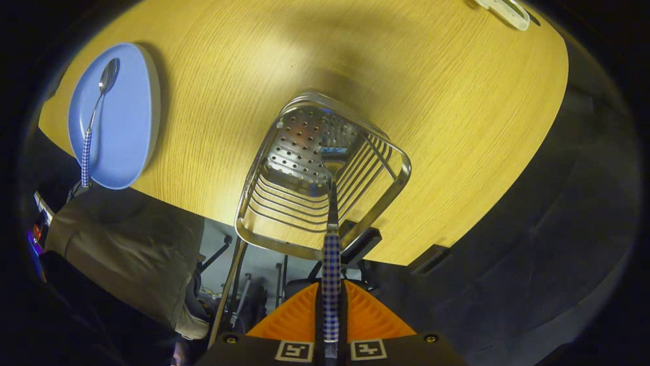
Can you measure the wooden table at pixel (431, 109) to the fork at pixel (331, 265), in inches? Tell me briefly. About 7.3 inches.
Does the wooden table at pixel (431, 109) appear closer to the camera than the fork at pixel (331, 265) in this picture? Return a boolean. false
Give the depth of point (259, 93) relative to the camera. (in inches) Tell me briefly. Depth: 6.7 inches.
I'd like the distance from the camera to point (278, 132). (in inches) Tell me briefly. Roughly 7.5 inches from the viewpoint.
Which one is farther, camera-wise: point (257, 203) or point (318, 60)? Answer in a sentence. Point (257, 203) is farther.
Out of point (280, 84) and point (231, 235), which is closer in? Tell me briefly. Point (280, 84), by the look of it.
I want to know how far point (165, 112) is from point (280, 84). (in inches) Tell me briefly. Around 5.2 inches, point to point.
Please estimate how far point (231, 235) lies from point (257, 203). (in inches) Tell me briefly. Roughly 45.3 inches.
